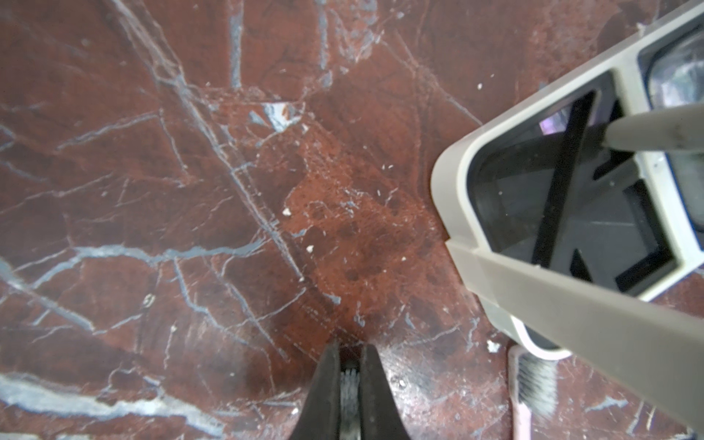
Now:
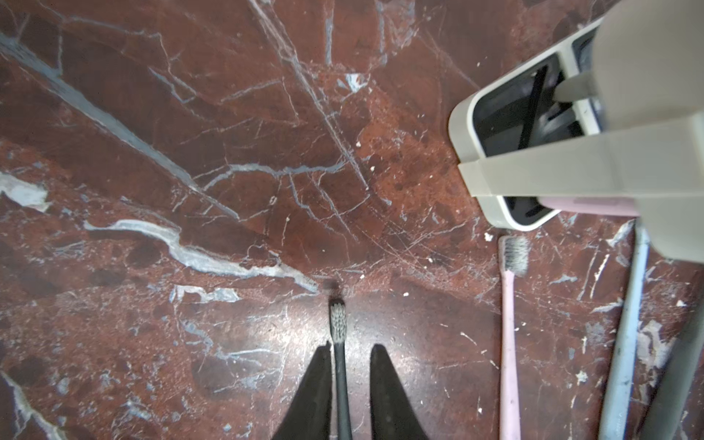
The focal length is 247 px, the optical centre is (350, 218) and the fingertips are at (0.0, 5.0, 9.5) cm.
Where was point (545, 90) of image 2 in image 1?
[590, 131]
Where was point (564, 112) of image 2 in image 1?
[621, 165]
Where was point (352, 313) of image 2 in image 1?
out of view
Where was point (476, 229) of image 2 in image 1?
[475, 335]
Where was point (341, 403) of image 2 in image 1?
out of view
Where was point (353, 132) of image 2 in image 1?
[278, 194]
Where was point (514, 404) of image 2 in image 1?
out of view
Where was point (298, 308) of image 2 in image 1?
out of view
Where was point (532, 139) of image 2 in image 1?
[567, 208]
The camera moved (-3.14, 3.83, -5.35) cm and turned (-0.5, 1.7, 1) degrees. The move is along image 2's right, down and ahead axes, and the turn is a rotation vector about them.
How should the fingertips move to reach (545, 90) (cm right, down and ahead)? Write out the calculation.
Match in image 1: (590, 131)
Lens distortion: small, but non-square pixels can throw off triangulation
Estimated depth ≈ 14.1 cm
Right of the camera ≈ 11.2 cm
Down from the camera ≈ -6.9 cm
Offset = (right, down, depth) − fingertips = (11.2, -6.9, 14.1) − (0.0, 5.0, 9.5) = (11.2, -11.9, 4.6) cm
Would closing now pinch that exact spot? no
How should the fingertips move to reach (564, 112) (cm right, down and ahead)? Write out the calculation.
Match in image 1: (621, 165)
Lens distortion: small, but non-square pixels can throw off triangulation
Estimated depth ≈ 14.5 cm
Right of the camera ≈ 12.6 cm
Down from the camera ≈ -5.9 cm
Offset = (right, down, depth) − fingertips = (12.6, -5.9, 14.5) − (0.0, 5.0, 9.5) = (12.6, -10.9, 5.0) cm
Would closing now pinch that exact spot? no
